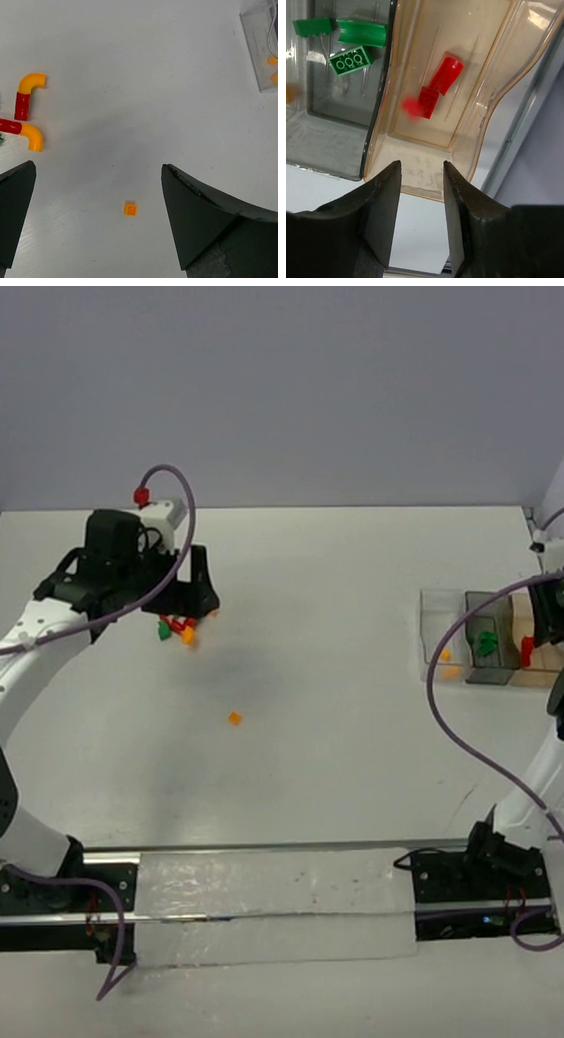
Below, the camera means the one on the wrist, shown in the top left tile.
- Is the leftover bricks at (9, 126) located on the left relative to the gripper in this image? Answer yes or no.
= yes
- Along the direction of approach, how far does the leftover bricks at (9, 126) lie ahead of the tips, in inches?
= 4.3
